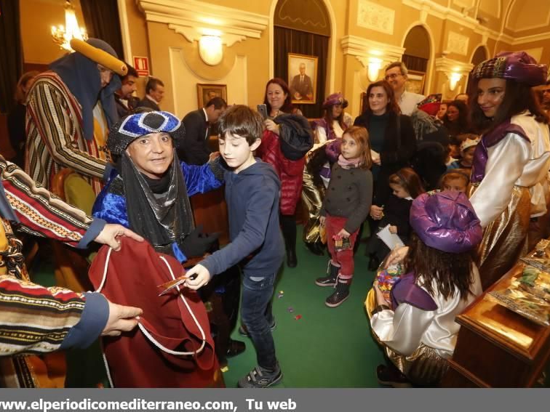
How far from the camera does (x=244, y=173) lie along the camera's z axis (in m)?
1.49

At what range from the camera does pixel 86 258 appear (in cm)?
145

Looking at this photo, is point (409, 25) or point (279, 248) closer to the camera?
point (279, 248)

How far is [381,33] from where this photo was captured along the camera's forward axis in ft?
27.9

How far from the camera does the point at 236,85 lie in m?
6.25

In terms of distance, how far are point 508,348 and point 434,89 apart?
41.8 feet

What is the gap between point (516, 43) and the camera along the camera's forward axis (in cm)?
1399

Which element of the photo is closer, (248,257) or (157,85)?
(248,257)

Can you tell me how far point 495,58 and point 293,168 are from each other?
167 cm

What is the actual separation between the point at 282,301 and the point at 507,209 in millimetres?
1878

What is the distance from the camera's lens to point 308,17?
712cm

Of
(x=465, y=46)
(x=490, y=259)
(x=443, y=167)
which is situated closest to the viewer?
(x=490, y=259)

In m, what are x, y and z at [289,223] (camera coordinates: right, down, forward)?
(0.15, 0.19, 3.05)

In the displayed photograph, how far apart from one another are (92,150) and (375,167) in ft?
8.66

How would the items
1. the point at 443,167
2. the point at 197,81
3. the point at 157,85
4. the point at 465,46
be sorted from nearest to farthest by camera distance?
the point at 443,167
the point at 157,85
the point at 197,81
the point at 465,46

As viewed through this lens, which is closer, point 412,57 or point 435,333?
point 435,333

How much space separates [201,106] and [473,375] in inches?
233

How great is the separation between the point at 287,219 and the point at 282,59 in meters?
5.48

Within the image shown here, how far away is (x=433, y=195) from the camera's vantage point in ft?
4.57

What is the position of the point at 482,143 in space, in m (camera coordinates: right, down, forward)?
(1.30, -0.39, 1.78)

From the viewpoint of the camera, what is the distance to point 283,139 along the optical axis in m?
2.62

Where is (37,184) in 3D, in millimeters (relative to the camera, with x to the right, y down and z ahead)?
(-1065, -95, 1263)

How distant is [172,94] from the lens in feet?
18.1
